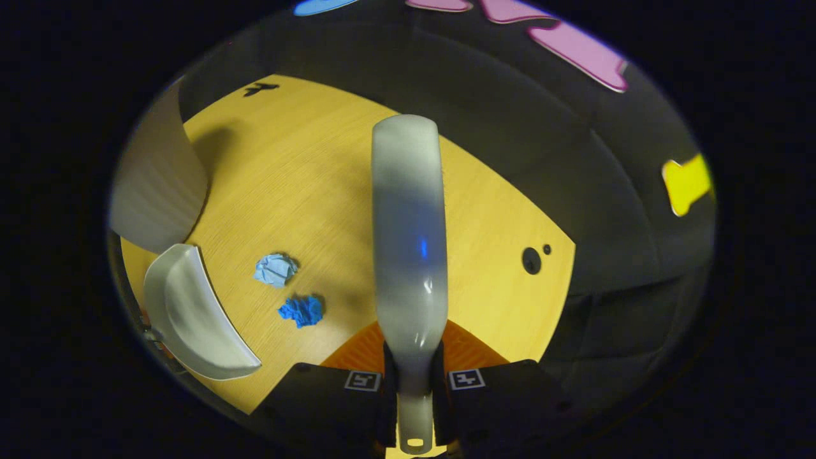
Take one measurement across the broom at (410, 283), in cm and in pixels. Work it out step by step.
Physical size ≈ 3.2 cm
Endpoints: (375, 285), (447, 282)
Size in pixels = √((447 − 375)² + (285 − 282)²) = 72 px
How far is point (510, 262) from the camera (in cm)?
30.3
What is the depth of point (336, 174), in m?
0.27
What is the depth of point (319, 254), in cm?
22.4
